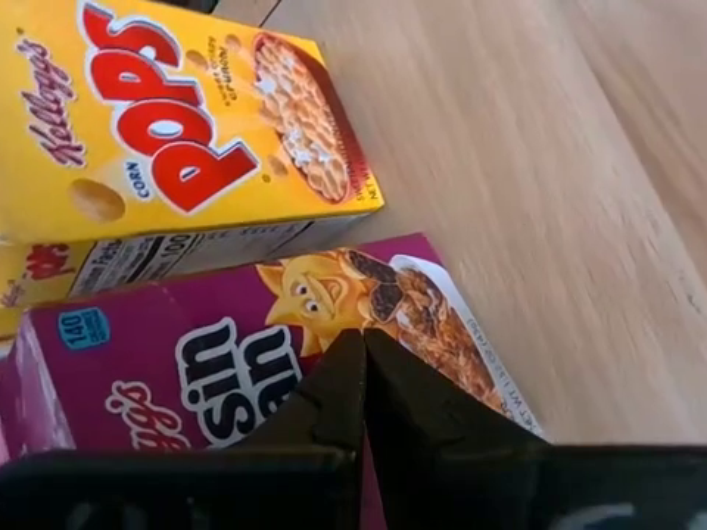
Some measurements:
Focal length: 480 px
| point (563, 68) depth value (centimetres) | 13.0 |
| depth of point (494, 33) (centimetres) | 14.0 |
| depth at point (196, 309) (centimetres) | 10.0 |
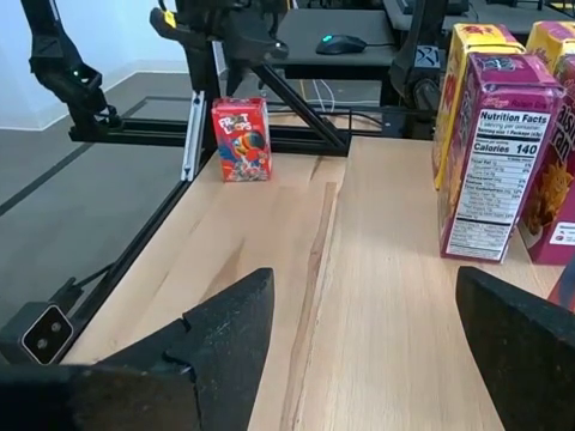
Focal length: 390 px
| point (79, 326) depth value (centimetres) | 42.5 |
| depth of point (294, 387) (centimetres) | 35.1 |
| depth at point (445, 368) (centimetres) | 19.8 |
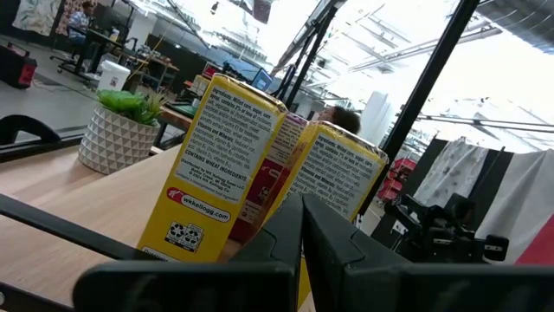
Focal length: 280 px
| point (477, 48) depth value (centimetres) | 336.9 |
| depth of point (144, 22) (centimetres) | 511.2 |
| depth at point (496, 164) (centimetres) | 282.9 |
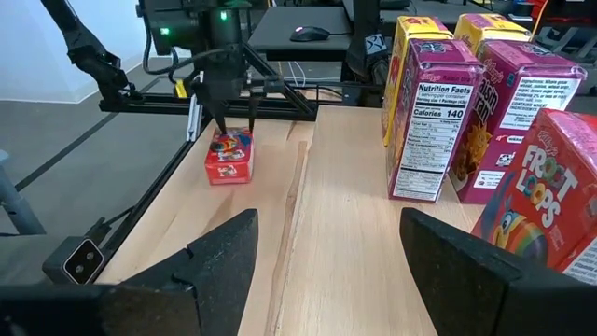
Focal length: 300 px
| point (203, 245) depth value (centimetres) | 7.4 |
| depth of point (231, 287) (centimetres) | 7.7 |
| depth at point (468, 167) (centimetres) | 25.6 |
